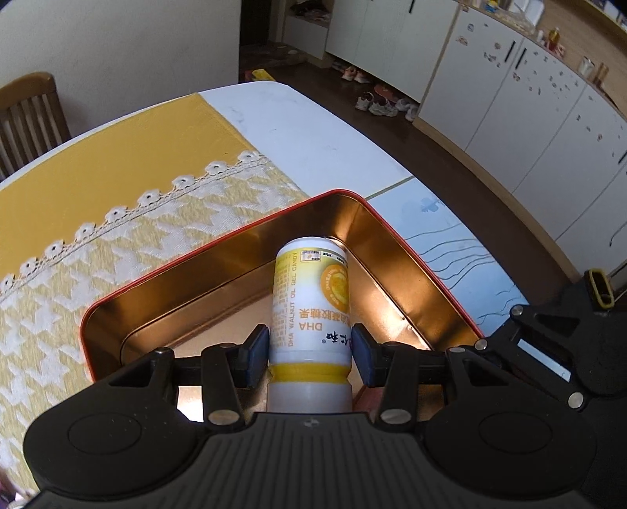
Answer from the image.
Can you tell how far the spot at pixel (290, 401) is from the camera? Answer in centimetres. Answer in JSON. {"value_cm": 12}
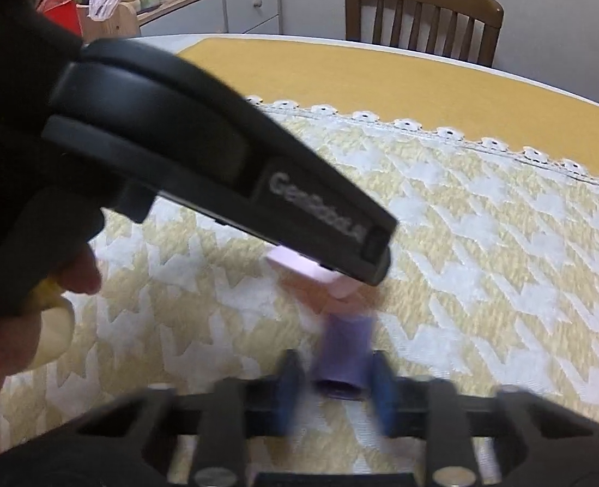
Can you tell how far the spot at pixel (425, 296) is from the camera? Answer in centimetres. Answer in JSON. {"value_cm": 19}
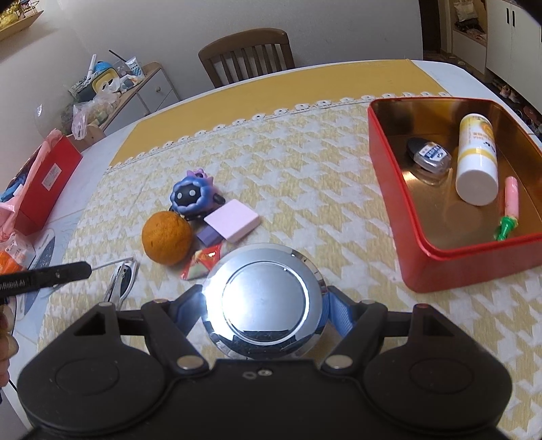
Can you tell how far the spot at pixel (336, 136) is from the camera? Answer in centimetres. Answer in JSON. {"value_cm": 29}
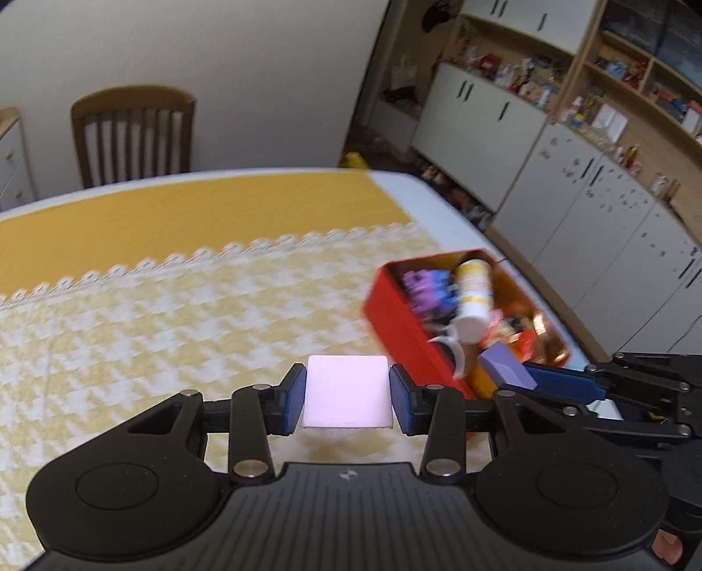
Can you tell how far the spot at pixel (567, 141) is from the camera? Answer in centimetres. Answer in JSON. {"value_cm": 144}
